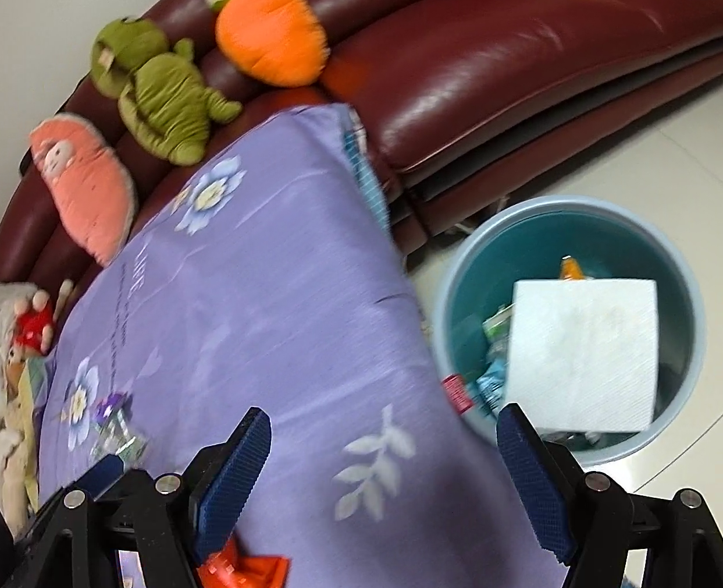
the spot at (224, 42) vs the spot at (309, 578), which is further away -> Of the spot at (224, 42) and the spot at (309, 578), the more remote from the camera is the spot at (224, 42).
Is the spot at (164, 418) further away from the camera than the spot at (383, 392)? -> yes
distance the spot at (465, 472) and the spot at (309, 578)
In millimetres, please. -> From the spot at (465, 472) to the spot at (309, 578) it is 128 mm.
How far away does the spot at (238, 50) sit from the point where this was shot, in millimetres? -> From the viewpoint of this photo, the spot at (238, 50) is 690 mm away.
